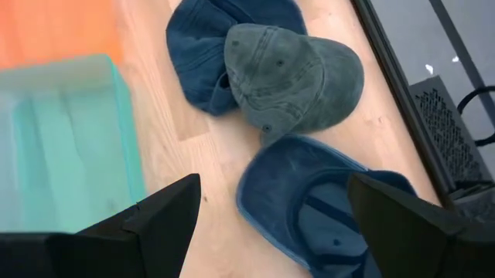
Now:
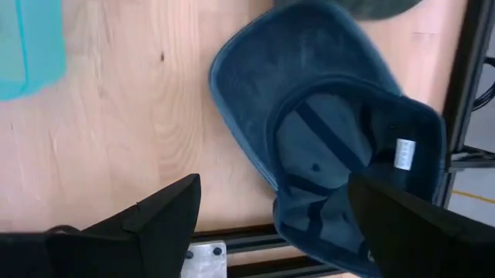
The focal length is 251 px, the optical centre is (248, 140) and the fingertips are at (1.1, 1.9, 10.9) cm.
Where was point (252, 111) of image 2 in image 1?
[273, 214]
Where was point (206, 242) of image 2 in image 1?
out of view
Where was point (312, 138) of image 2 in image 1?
[325, 219]
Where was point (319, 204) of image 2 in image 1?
[358, 272]
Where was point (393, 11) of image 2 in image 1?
[342, 117]
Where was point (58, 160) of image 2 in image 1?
out of view
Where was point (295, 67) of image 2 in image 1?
[291, 175]
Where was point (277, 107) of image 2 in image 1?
[290, 205]
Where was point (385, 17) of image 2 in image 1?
[338, 122]
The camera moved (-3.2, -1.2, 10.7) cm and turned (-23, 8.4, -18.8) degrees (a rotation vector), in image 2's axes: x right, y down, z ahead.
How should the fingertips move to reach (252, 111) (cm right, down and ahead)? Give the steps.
Match in image 1: (273, 214)
Lens distortion: small
Corrected for the turn = (273, 214) rotated by (23, -8.4, 18.8) degrees = (228, 111)
Parallax in x = 228 − 252 = -24 px
Pixels from centre = 228 − 248 = -20 px
Depth = (focal length × move right − pixels from centre × move ahead) ÷ parallax = (251 × (-3.2) − (-20) × 10.7) ÷ (-24) = (-803.2 − (-214)) ÷ (-24) = -589.2 ÷ (-24) = 24.6 cm
Right of the camera = (x − centre x) × depth ÷ focal length = (252 − 248) × 24.6 ÷ 251 = 0.4 cm
Down from the camera = (y − centre y) × depth ÷ focal length = (111 − 140) × 24.6 ÷ 251 = -2.8 cm
From the fingertips = (right, down, depth) − fingertips = (0.4, -2.8, 24.6) − (1.1, 1.9, 10.9) = (-0.7, -4.7, 13.7) cm
Would closing now pinch that exact spot? no
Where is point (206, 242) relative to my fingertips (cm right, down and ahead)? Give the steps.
Match in image 1: out of view, so can't triangulate
Depth by eye ≈ 27.2 cm
Right of the camera = (x − centre x) × depth ÷ focal length = (206 − 248) × 27.2 ÷ 251 = -4.6 cm
Down from the camera = (y − centre y) × depth ÷ focal length = (242 − 140) × 27.2 ÷ 251 = 11.1 cm
From the fingertips = (right, down, depth) − fingertips = (-4.6, 11.1, 27.2) − (1.1, 1.9, 10.9) = (-5.7, 9.2, 16.3) cm
Would closing now pinch that exact spot? no
